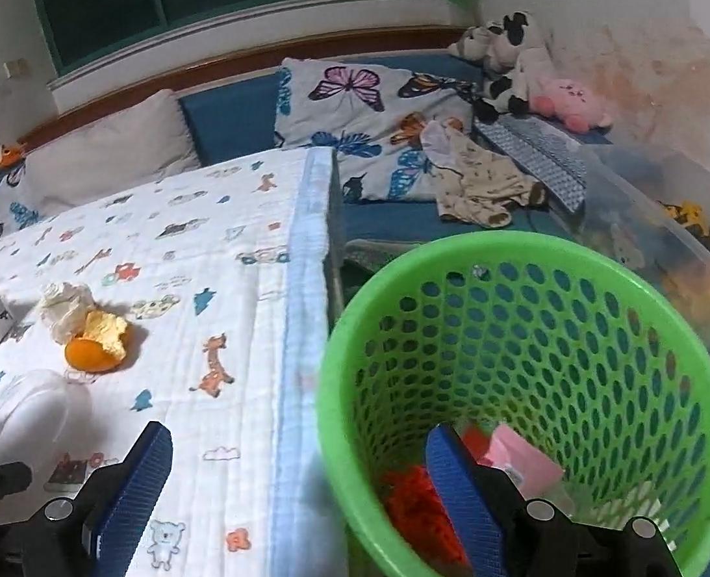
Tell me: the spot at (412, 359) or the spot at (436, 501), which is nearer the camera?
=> the spot at (436, 501)
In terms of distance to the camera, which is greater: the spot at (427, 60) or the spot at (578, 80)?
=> the spot at (427, 60)
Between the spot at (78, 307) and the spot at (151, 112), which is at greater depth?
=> the spot at (151, 112)
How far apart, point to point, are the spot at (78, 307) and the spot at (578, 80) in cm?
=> about 121.9 cm
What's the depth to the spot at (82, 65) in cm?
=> about 152.4 cm
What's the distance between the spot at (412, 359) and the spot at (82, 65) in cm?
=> about 228.5 cm
